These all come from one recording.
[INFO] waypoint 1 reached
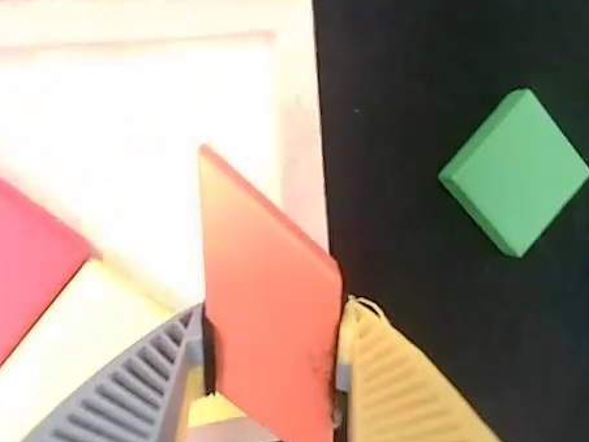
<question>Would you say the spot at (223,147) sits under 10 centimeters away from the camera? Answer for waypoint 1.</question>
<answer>No</answer>
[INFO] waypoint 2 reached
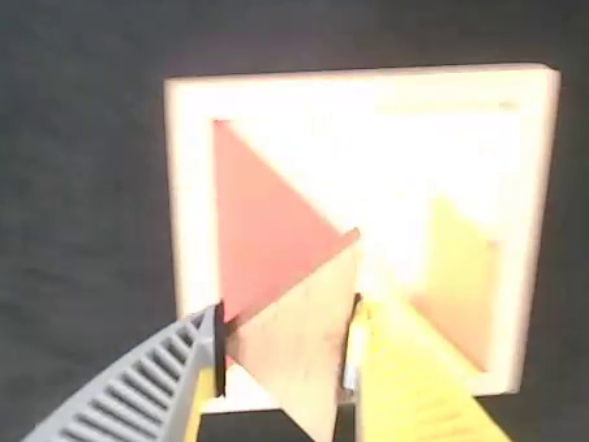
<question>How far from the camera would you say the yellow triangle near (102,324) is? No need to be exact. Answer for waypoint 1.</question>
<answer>15 centimeters</answer>
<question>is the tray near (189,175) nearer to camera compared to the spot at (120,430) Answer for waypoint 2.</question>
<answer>No</answer>
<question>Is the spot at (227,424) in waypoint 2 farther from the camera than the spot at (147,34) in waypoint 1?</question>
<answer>Yes</answer>
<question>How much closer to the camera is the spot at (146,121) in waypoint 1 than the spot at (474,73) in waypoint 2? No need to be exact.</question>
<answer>4 centimeters</answer>
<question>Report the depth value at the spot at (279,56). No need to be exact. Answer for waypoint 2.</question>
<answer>19 centimeters</answer>
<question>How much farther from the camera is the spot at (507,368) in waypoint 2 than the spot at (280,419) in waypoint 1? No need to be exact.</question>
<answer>9 centimeters</answer>
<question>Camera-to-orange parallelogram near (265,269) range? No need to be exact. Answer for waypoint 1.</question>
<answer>13 centimeters</answer>
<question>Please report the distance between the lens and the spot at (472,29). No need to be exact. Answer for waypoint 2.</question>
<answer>20 centimeters</answer>
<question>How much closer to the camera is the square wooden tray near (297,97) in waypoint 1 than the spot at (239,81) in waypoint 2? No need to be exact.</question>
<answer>3 centimeters</answer>
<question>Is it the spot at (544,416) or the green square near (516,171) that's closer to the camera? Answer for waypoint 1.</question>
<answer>The green square near (516,171)</answer>
